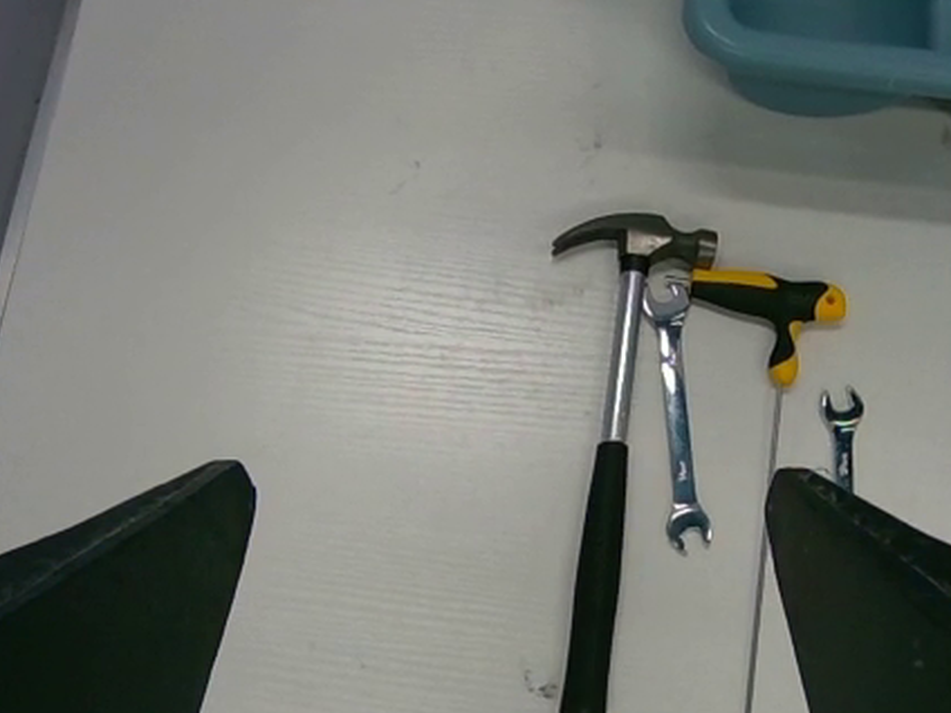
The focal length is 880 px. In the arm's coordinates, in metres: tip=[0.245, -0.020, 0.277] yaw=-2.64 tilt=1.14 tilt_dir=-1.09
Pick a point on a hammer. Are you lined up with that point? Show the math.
Hammer: pixel (606, 483)
Going straight down, the gripper lands at: (504, 565)
Offset right in the picture ≈ 0.047 m
Offset up in the picture ≈ 0.037 m
Picture right, in the arm's axes = (cos(yaw), sin(yaw)) = (cos(-2.64), sin(-2.64)) = (-0.877, -0.481)
Picture up, in the arm's axes = (-sin(yaw), cos(yaw)) = (0.481, -0.877)
Move = offset right * picture right + offset up * picture up = 0.047 * (-0.877, -0.481) + 0.037 * (0.481, -0.877) = (-0.023, -0.055) m
Target = tip + move = (0.245, -0.020) + (-0.023, -0.055) = (0.222, -0.075) m
Distance to move = sqrt((-0.023)^2 + (-0.055)^2) = 0.060 m
Lined up (within 0.02 m)? 0.060 >= 0.02, so no
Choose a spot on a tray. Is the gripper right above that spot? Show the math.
Tray: pixel (909, 68)
Going straight down, the gripper lands at: (504, 565)
Offset right in the picture ≈ 0.167 m
Offset up in the picture ≈ 0.203 m
Picture right, in the arm's axes = (cos(yaw), sin(yaw)) = (cos(-2.64), sin(-2.64)) = (-0.877, -0.481)
Picture up, in the arm's axes = (-sin(yaw), cos(yaw)) = (0.481, -0.877)
Move = offset right * picture right + offset up * picture up = 0.167 * (-0.877, -0.481) + 0.203 * (0.481, -0.877) = (-0.049, -0.258) m
Target = tip + move = (0.245, -0.020) + (-0.049, -0.258) = (0.196, -0.278) m
Distance to move = sqrt((-0.049)^2 + (-0.258)^2) = 0.263 m
Lined up (within 0.02 m)? 0.263 >= 0.02, so no
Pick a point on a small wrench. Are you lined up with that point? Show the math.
Small wrench: pixel (842, 433)
Going straight down, the gripper lands at: (504, 565)
Offset right in the picture ≈ 0.163 m
Offset up in the picture ≈ 0.065 m
Picture right, in the arm's axes = (cos(yaw), sin(yaw)) = (cos(-2.64), sin(-2.64)) = (-0.877, -0.481)
Picture up, in the arm's axes = (-sin(yaw), cos(yaw)) = (0.481, -0.877)
Move = offset right * picture right + offset up * picture up = 0.163 * (-0.877, -0.481) + 0.065 * (0.481, -0.877) = (-0.112, -0.135) m
Target = tip + move = (0.245, -0.020) + (-0.112, -0.135) = (0.133, -0.155) m
Distance to move = sqrt((-0.112)^2 + (-0.135)^2) = 0.175 m
Lined up (within 0.02 m)? 0.175 >= 0.02, so no
